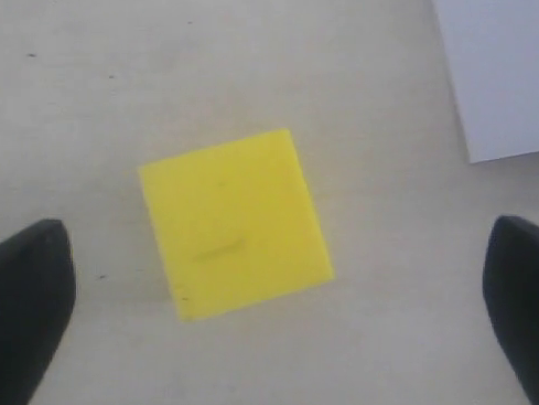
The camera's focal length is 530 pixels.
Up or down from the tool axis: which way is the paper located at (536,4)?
up
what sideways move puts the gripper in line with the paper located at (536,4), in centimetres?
right: 12.4
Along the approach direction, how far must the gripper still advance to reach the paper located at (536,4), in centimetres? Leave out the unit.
15.4
